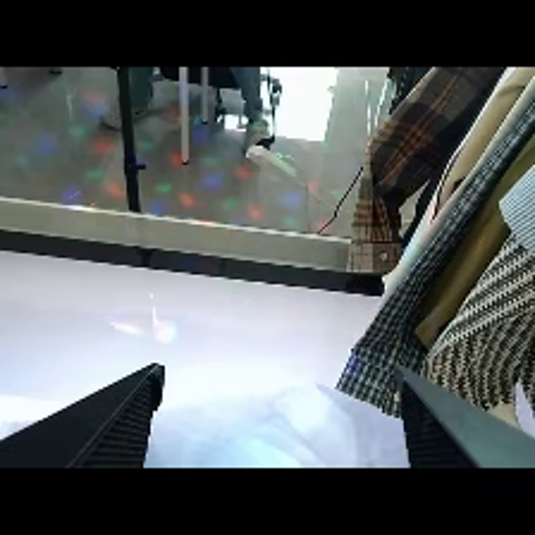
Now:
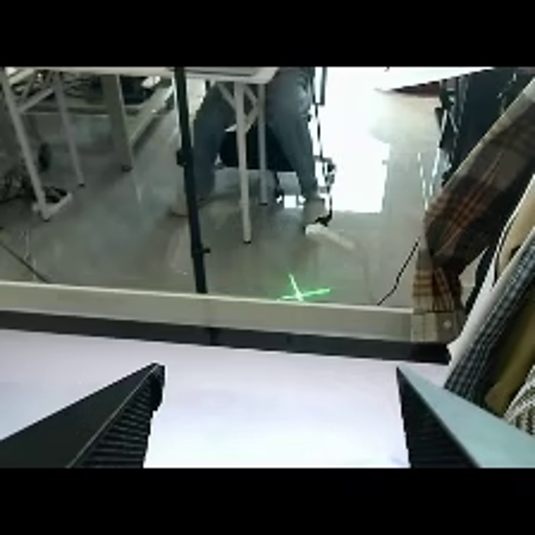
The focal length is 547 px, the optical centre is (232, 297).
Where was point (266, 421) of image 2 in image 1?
[198, 347]
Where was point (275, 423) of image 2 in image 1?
[208, 349]
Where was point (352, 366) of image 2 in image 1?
[287, 294]
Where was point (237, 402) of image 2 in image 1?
[169, 327]
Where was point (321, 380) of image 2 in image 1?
[256, 307]
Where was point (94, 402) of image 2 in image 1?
on the gripper
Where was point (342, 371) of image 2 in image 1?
[277, 298]
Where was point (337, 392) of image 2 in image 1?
[272, 320]
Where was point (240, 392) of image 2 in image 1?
[172, 317]
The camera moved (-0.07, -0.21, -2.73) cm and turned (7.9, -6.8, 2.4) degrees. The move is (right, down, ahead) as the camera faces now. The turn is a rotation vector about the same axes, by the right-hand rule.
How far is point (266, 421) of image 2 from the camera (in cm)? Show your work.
Match in image 1: (198, 347)
Lens distortion: small
Without the rotation = (198, 347) rotated by (-7.9, 6.8, -2.4) degrees = (267, 425)
Disparity in y = 425 − 421 = 4 px, too small to triangulate
Estimated depth ≈ 65.5 cm
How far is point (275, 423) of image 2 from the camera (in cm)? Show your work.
Match in image 1: (208, 349)
Lens distortion: small
Without the rotation = (208, 349) rotated by (-7.9, 6.8, -2.4) degrees = (277, 426)
Disparity in y = 426 − 423 = 3 px, too small to triangulate
Estimated depth ≈ 65.3 cm
